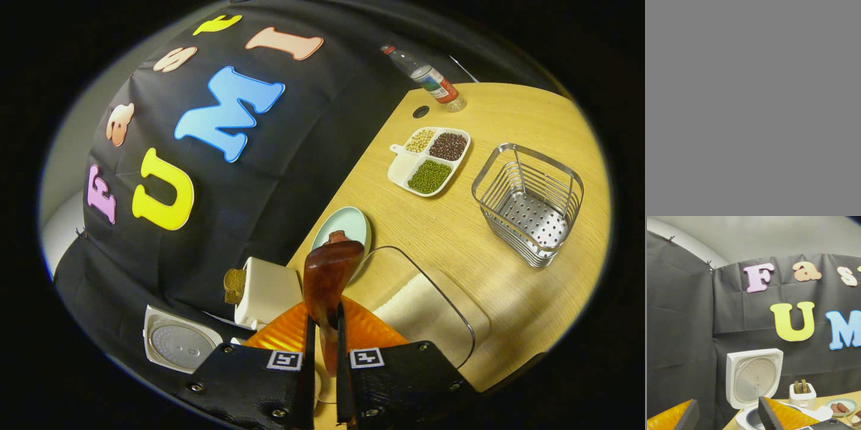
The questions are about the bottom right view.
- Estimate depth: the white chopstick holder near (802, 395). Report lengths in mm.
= 569
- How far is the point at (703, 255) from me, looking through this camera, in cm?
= 231.9
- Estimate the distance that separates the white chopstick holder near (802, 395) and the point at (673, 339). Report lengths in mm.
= 865
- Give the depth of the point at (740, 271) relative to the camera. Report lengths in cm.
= 134.7
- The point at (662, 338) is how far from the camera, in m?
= 0.664
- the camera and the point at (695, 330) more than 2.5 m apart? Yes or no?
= no
